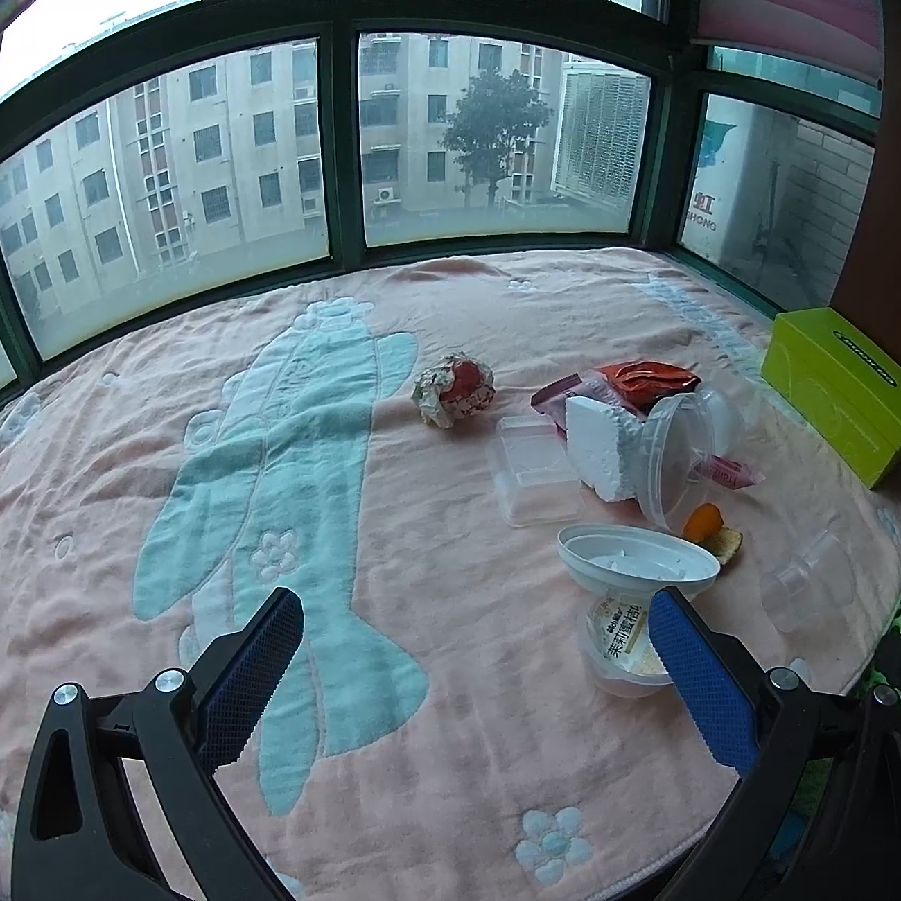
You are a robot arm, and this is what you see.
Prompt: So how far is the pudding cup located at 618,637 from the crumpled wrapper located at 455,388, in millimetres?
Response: About 210 millimetres apart.

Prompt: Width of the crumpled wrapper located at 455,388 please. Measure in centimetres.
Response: That'd be about 6.5 centimetres.

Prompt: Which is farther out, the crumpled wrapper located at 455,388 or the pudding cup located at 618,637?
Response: Farther: the crumpled wrapper

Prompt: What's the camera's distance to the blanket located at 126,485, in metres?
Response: Estimated at 0.285 metres.

